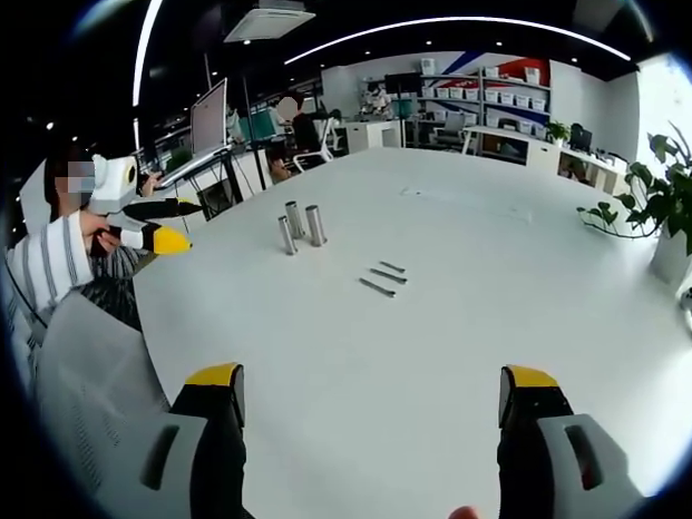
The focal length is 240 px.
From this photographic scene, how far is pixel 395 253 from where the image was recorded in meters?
0.335

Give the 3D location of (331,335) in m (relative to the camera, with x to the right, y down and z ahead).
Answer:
(-0.015, 0.078, 0.233)

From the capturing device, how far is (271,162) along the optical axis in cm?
214.7

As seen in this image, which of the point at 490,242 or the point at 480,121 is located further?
the point at 480,121

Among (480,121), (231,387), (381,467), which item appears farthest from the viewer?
(480,121)

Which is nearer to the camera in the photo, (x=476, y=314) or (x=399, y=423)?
(x=399, y=423)

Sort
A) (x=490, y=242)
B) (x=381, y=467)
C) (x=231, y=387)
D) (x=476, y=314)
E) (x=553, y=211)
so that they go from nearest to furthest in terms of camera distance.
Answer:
(x=231, y=387), (x=381, y=467), (x=476, y=314), (x=490, y=242), (x=553, y=211)

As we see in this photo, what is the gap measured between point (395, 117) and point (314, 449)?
4460 mm

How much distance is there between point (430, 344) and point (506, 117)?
522.0 centimetres

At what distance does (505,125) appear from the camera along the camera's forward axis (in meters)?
3.341

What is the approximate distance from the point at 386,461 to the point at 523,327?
0.190 meters

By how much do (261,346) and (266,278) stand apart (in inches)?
4.76

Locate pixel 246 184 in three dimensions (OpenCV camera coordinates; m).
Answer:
(-0.942, -0.710, 2.018)

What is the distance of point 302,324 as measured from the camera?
0.251m

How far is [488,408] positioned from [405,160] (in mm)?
832

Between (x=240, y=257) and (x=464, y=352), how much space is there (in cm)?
37.2

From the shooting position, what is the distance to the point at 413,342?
0.211 m

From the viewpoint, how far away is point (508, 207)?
0.415m

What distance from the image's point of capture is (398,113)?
11.397ft

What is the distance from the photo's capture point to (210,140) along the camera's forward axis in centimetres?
66.4

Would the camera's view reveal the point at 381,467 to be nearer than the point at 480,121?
Yes

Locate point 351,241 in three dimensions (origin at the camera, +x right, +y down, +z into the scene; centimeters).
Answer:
(0.9, -3.0, 37.9)

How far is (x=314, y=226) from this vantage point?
0.362 meters
